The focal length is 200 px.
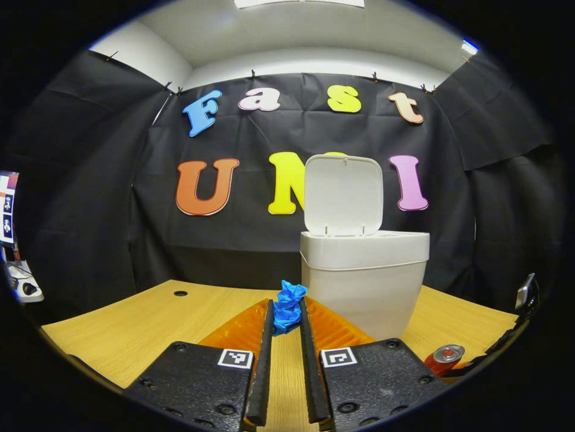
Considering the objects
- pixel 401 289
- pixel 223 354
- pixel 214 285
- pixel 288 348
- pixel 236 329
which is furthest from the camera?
pixel 214 285

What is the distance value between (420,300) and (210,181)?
36.47 inches

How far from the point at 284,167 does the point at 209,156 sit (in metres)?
0.340

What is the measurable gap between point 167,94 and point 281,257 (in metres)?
1.172

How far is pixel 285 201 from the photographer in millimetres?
726

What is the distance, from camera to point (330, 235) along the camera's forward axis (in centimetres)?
39.4

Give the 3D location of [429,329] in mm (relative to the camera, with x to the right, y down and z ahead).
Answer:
(341, 304, 280)

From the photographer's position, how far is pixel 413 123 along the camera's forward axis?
74.0 centimetres

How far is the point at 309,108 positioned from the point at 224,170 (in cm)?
52.4

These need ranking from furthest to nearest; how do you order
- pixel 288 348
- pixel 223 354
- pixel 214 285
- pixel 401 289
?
pixel 214 285 → pixel 288 348 → pixel 401 289 → pixel 223 354

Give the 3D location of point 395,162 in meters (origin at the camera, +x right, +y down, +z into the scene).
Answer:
(0.478, -0.272, 0.721)

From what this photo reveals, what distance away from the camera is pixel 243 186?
0.738 meters

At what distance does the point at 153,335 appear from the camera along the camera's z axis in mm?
259

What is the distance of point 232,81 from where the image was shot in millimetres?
793

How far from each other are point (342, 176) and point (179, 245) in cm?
68.2

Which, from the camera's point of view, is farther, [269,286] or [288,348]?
[269,286]

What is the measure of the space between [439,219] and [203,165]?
1087 millimetres

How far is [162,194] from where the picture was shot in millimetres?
698

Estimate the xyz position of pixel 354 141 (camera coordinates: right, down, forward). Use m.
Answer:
(0.305, -0.386, 0.772)

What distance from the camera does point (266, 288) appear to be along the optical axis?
2.245 feet

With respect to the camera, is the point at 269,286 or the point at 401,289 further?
the point at 269,286

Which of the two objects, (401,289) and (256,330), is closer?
(256,330)

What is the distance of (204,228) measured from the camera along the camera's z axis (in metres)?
0.705
